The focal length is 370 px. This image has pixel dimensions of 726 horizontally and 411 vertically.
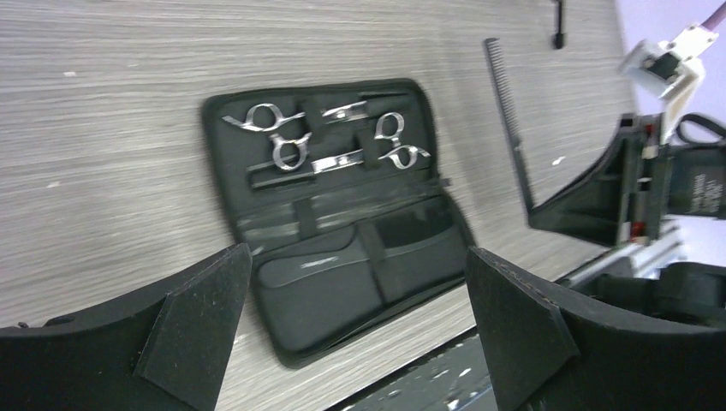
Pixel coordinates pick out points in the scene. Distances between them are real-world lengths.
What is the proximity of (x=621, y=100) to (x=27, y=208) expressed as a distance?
0.789 metres

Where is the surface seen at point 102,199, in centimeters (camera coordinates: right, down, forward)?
(-17.0, -0.5, 23.9)

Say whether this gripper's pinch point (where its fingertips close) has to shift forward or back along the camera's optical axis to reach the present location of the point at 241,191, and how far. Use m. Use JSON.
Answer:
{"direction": "forward", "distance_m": 0.130}

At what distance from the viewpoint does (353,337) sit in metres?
0.291

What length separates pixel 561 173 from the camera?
515 millimetres

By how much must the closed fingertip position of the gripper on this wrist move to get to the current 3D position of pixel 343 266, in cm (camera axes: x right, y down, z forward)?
(-1.3, 3.2, 15.8)

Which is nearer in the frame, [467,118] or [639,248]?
[467,118]

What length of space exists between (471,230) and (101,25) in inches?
13.71

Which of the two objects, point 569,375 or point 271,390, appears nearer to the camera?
point 569,375

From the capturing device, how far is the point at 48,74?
23.0cm

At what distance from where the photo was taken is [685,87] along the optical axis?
252 mm

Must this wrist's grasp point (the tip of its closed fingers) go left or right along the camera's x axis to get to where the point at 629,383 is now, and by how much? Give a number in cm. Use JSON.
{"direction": "right", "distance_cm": 4.6}

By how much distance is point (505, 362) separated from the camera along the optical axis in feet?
0.355

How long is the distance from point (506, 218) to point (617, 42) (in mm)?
453

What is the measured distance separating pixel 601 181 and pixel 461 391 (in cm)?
24.8

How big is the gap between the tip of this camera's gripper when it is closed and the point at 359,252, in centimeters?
16.8

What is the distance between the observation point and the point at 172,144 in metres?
0.264

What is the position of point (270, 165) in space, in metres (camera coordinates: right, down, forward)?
(-0.072, -0.032, 0.291)

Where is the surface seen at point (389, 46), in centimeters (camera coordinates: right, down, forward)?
(2.8, -16.2, 37.5)

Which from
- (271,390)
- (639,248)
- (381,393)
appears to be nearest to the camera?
(271,390)

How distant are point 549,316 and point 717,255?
82.0cm

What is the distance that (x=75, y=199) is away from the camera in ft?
0.762

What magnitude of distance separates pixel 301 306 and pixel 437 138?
0.228 meters

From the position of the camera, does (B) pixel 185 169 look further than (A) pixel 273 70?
No

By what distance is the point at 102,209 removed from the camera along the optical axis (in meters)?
0.239

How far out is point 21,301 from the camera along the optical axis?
21.5 centimetres

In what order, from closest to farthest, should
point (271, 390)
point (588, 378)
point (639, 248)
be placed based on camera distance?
point (588, 378) < point (271, 390) < point (639, 248)
